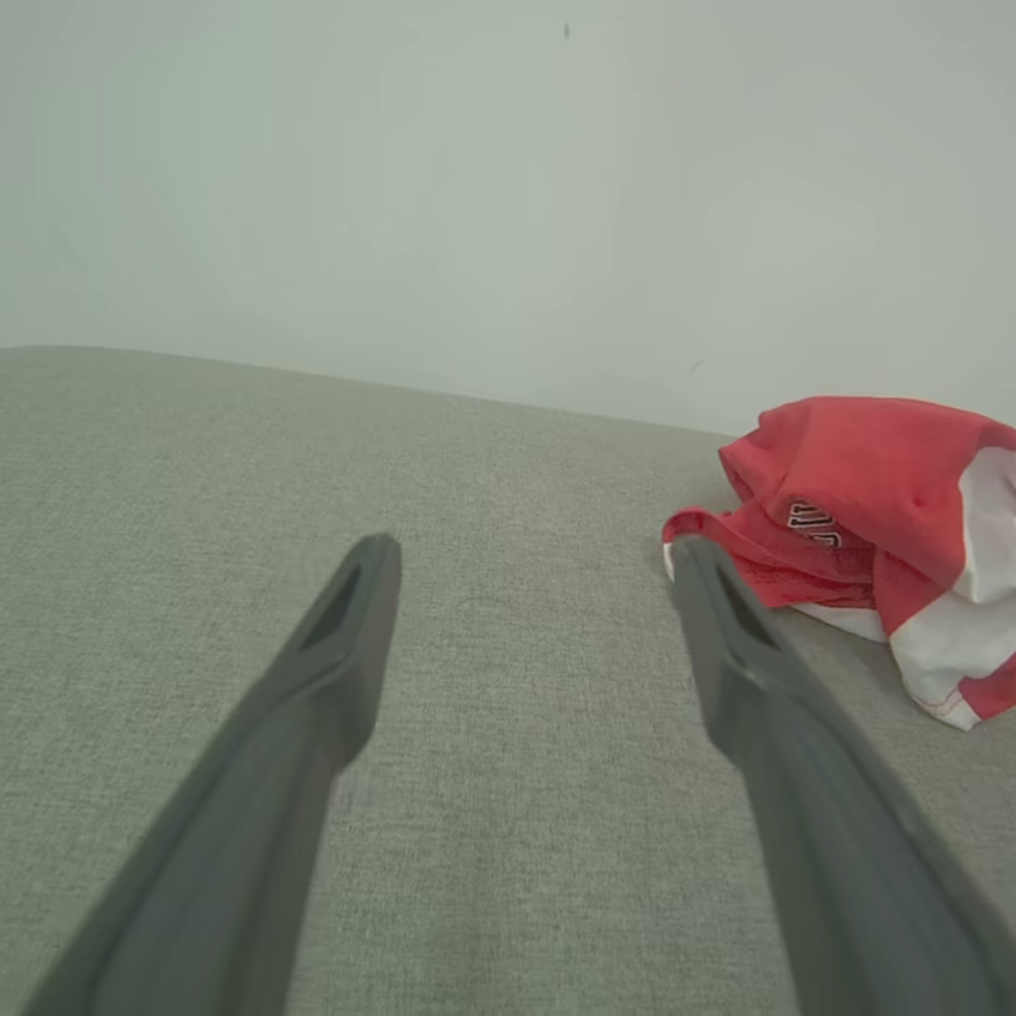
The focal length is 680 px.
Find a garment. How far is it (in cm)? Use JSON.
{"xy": [909, 531], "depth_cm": 24.5}
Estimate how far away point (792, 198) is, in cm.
59.1
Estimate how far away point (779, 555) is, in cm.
28.5
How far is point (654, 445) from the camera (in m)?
0.441
